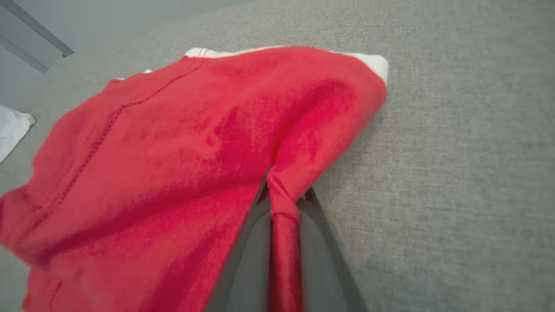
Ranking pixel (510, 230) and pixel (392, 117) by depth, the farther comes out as pixel (392, 117).
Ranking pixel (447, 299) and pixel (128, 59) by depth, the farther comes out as pixel (128, 59).
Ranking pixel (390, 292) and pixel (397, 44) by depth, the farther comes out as pixel (397, 44).
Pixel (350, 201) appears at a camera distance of 10 cm.
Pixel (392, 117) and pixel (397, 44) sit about 6 cm from each other.
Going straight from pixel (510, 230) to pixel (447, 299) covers 4 cm.
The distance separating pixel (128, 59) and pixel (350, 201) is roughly 30 cm.
